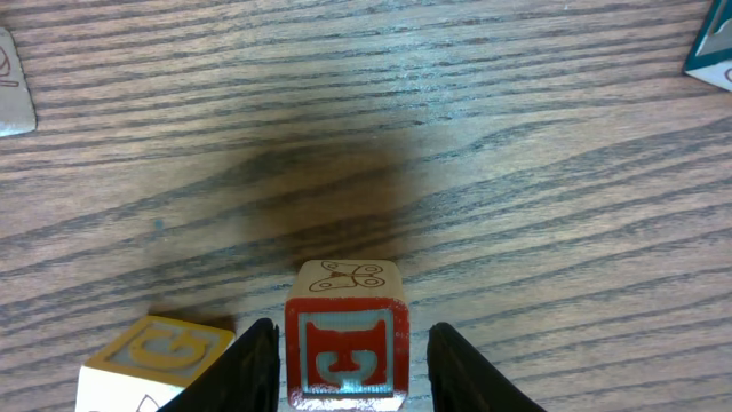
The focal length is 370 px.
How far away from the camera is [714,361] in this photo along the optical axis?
0.402 ft

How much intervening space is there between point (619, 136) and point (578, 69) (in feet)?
0.080

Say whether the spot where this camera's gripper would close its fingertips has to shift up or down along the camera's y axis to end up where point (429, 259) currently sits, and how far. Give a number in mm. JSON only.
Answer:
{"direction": "up", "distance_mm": 17}

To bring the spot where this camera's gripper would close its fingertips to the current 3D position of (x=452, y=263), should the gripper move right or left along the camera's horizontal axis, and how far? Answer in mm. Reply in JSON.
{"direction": "right", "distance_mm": 29}

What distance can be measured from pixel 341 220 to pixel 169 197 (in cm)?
5.4

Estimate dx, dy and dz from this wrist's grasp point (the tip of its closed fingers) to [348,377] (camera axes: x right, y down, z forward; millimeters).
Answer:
(-3, 2, -15)

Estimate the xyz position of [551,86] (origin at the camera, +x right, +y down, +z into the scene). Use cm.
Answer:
(5.7, -3.6, 11.1)

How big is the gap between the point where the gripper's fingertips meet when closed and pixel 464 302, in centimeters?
4.2

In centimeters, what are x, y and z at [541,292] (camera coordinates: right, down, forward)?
(5.8, 2.8, 12.0)

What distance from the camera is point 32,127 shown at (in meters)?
0.113

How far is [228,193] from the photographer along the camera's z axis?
0.379 ft

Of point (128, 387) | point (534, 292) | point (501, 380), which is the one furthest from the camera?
point (534, 292)

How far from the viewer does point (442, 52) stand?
4.32 inches

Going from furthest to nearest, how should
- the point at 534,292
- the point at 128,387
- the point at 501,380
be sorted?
the point at 534,292 > the point at 128,387 > the point at 501,380

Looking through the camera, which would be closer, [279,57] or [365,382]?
[365,382]

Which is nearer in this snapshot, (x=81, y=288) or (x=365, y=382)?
(x=365, y=382)

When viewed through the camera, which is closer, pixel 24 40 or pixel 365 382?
pixel 365 382

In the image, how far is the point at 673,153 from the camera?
0.114 metres

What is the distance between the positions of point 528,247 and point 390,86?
0.219ft

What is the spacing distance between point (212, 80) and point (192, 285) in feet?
0.213

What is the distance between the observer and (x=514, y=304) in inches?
4.73

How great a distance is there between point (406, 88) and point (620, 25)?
0.066 meters

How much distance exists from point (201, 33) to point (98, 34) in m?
0.031

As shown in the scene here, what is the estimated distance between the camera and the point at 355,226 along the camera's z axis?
117mm

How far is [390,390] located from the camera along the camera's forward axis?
81mm

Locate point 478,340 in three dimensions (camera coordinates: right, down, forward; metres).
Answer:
(0.038, 0.045, 0.122)

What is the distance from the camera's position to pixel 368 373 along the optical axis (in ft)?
0.264
